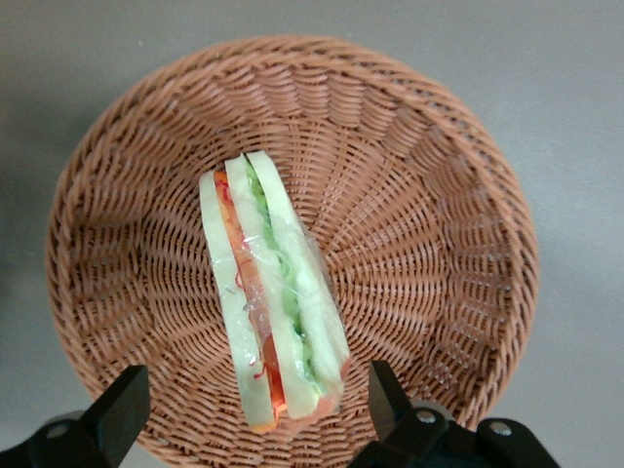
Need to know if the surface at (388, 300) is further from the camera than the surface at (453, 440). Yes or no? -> Yes.
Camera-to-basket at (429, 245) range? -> Approximately 25.7 cm.
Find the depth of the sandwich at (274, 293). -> Approximately 17.7 cm.
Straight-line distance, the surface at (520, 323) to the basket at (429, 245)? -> Approximately 7.2 cm.
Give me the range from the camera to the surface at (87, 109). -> Approximately 25.2 cm.
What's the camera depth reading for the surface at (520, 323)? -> Approximately 22.2 cm.
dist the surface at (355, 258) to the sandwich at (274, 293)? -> Approximately 9.3 cm.
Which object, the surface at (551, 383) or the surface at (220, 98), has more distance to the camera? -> The surface at (551, 383).
